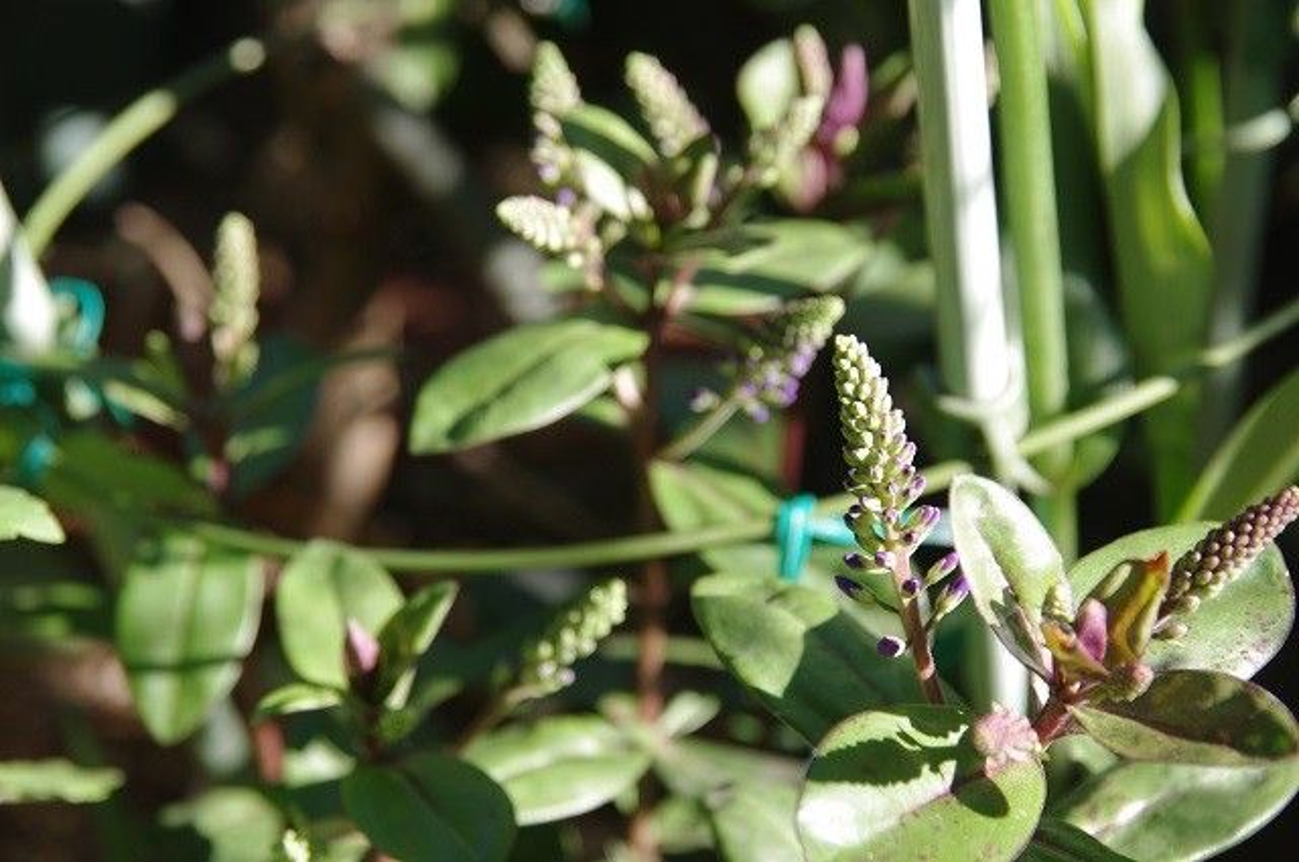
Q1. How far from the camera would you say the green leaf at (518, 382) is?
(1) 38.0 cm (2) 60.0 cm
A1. (2) 60.0 cm

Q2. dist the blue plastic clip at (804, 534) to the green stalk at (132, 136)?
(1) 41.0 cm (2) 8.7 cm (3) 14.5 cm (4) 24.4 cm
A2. (4) 24.4 cm

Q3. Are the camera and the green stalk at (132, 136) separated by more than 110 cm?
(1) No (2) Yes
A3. (1) No

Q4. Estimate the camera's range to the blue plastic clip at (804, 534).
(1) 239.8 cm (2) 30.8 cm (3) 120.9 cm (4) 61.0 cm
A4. (4) 61.0 cm

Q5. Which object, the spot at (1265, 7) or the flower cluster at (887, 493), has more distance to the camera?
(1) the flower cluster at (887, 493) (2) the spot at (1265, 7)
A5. (2) the spot at (1265, 7)

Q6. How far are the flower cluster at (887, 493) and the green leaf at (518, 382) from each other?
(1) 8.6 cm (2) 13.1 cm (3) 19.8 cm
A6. (2) 13.1 cm

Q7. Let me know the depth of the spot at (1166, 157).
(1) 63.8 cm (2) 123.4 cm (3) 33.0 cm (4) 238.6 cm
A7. (1) 63.8 cm

